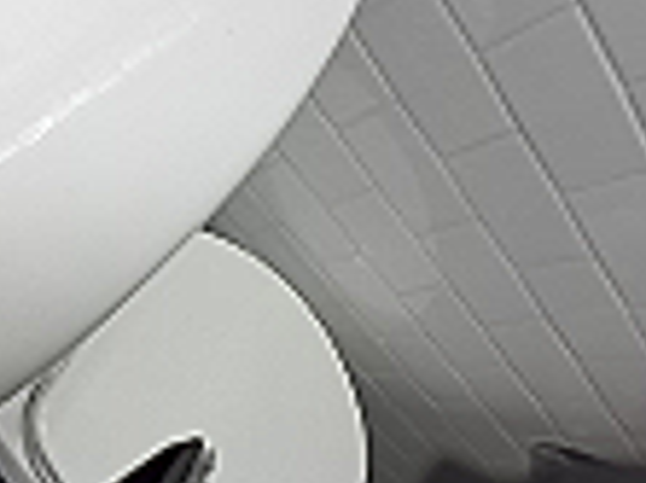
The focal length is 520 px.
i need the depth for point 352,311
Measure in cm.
Approx. 75.3 centimeters.
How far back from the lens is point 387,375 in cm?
Approx. 83.1 centimeters.
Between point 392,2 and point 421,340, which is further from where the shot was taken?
Point 421,340.
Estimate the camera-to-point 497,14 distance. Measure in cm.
Approx. 42.6 centimeters.
